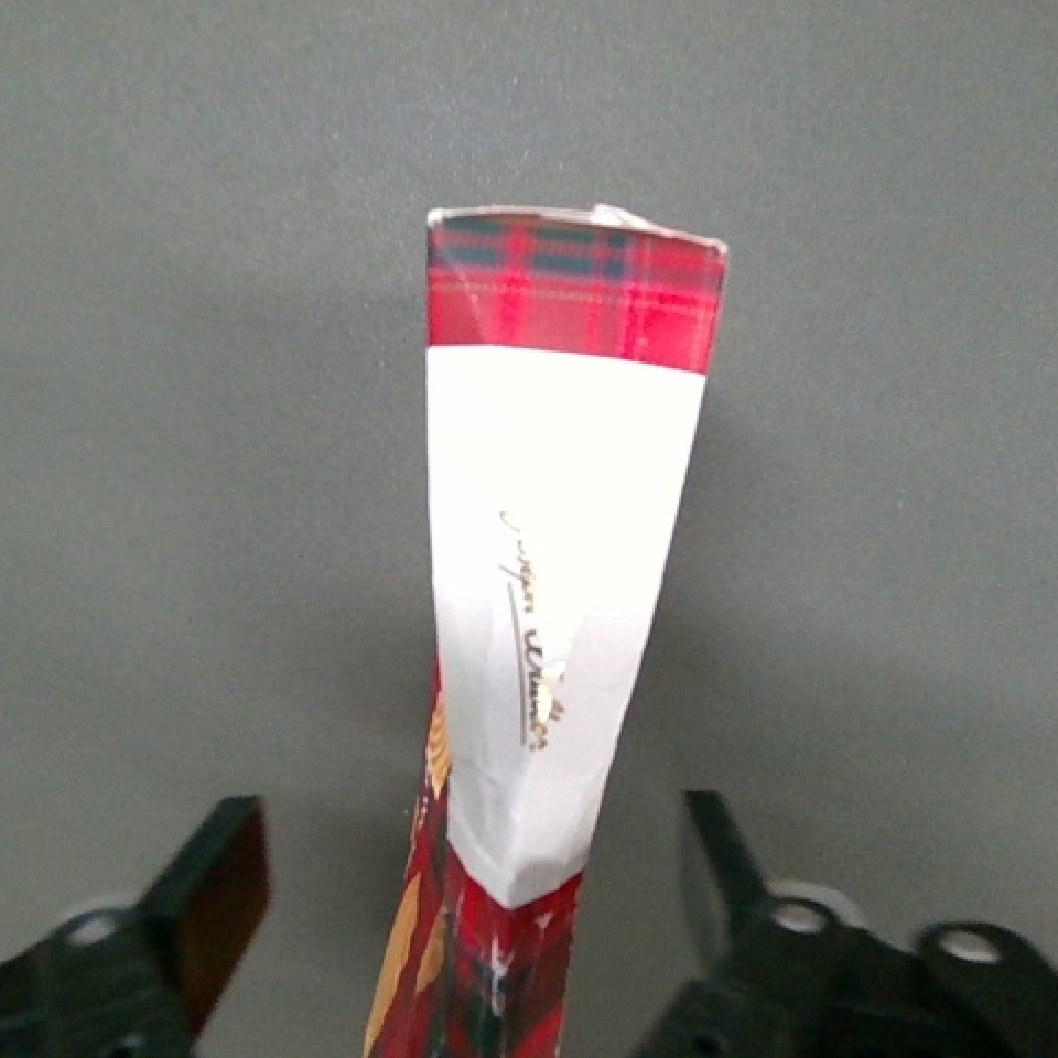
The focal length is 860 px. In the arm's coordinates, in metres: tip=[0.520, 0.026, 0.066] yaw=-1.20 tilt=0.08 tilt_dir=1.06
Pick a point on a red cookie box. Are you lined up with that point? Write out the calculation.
Red cookie box: pixel (556, 574)
Going straight down, the gripper lands at: (465, 814)
Gap right in the image ≈ 0.019 m
Gap up in the image ≈ 0.054 m
Image right, in the arm's axes = (cos(yaw), sin(yaw)) = (cos(-1.20), sin(-1.20)) = (0.362, -0.932)
Image up, in the arm's axes = (-sin(yaw), cos(yaw)) = (0.932, 0.362)
Move = gap right × image right + gap up × image up = 0.019 × (0.362, -0.932) + 0.054 × (0.932, 0.362) = (0.057, 0.002) m
New position = tip + move = (0.520, 0.026) + (0.057, 0.002) = (0.577, 0.028) m
Distance to move = √(0.057² + 0.002²) = 0.057 m
Lined up (within 0.02 m)? 0.057 ≥ 0.02, so no
